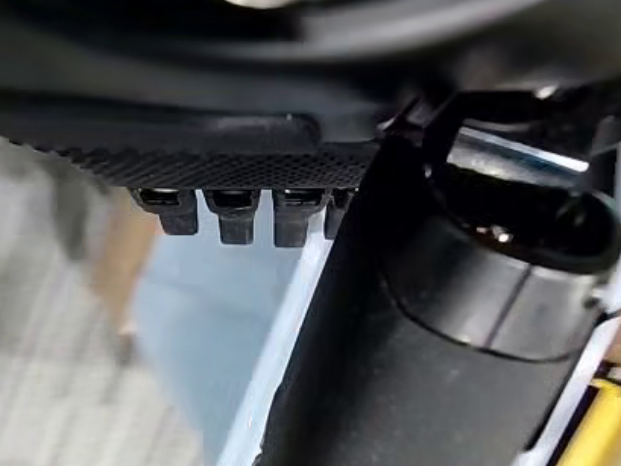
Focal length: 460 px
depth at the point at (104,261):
53 cm.
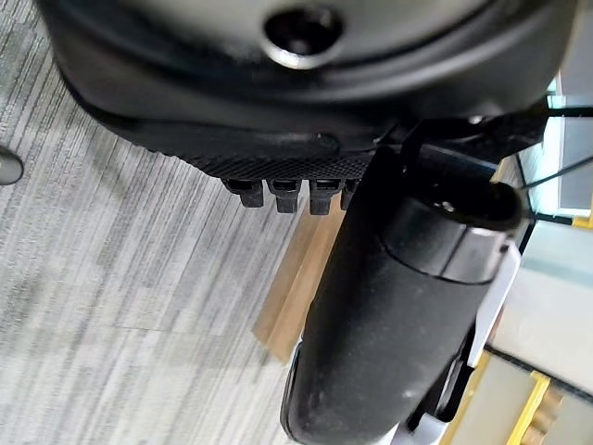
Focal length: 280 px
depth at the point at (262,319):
76 cm.
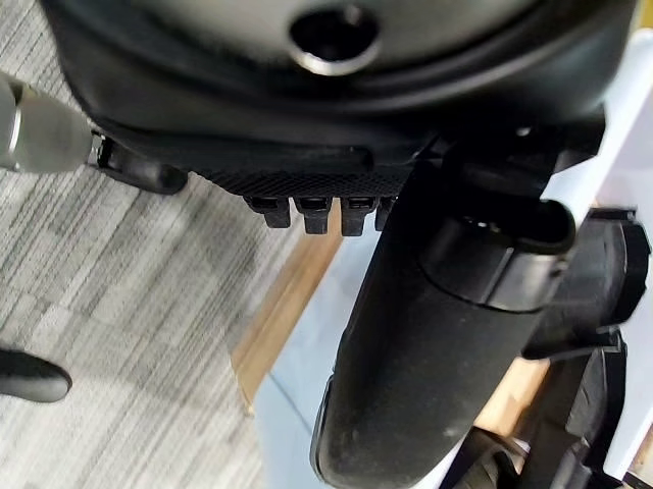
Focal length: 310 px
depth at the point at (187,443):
61 cm.
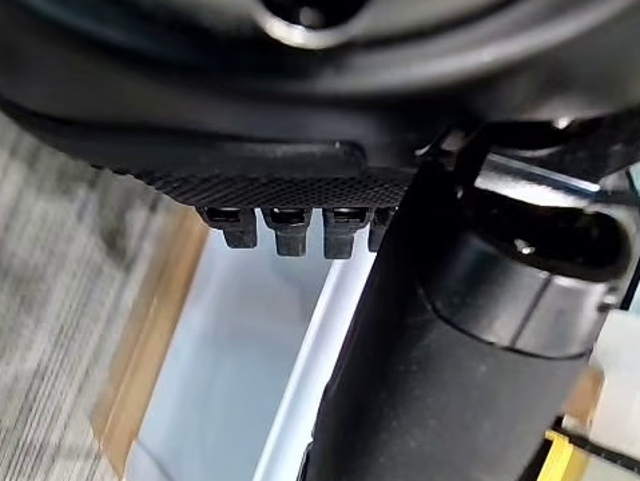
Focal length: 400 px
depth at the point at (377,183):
8 cm.
